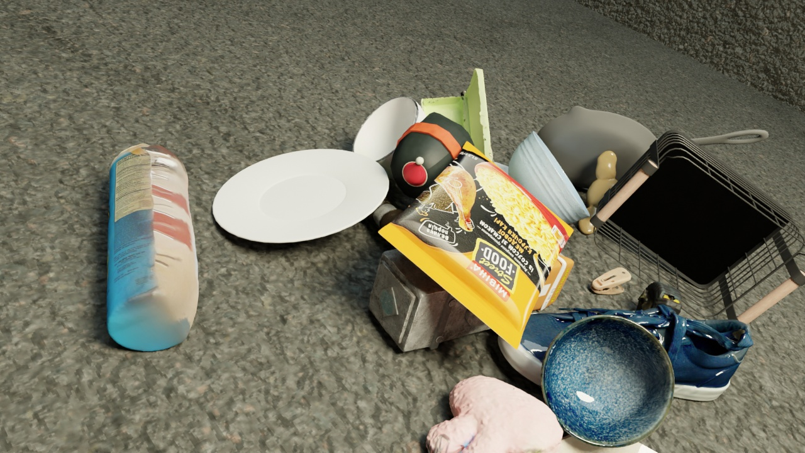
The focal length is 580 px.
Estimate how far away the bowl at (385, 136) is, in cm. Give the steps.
Opposite edges: (408, 97), (370, 158)
True size across the line of sight ≈ 9.9 cm
Size in the image = √((408 − 370)² + (158 − 97)²) = 72 px
Depth = focal length × true size / size in the image = 580 × 9.9 / 72 = 79.8 cm
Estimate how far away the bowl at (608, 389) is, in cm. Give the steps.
Opposite edges: (541, 381), (674, 381)
True size across the line of sight ≈ 12.3 cm
Size in the image = 674 − 541 = 133 px
Depth = focal length × true size / size in the image = 580 × 12.3 / 133 = 53.6 cm
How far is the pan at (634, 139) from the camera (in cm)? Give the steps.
Opposite edges: (574, 185), (767, 131)
True size across the line of sight ≈ 31.4 cm
Size in the image = √((767 − 574)² + (185 − 131)²) = 200 px
Depth = focal length × true size / size in the image = 580 × 31.4 / 200 = 91.1 cm
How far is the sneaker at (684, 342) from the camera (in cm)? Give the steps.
Opposite edges: (498, 339), (739, 365)
True size across the line of sight ≈ 25.8 cm
Size in the image = √((739 − 498)² + (365 − 339)²) = 242 px
Depth = focal length × true size / size in the image = 580 × 25.8 / 242 = 61.8 cm
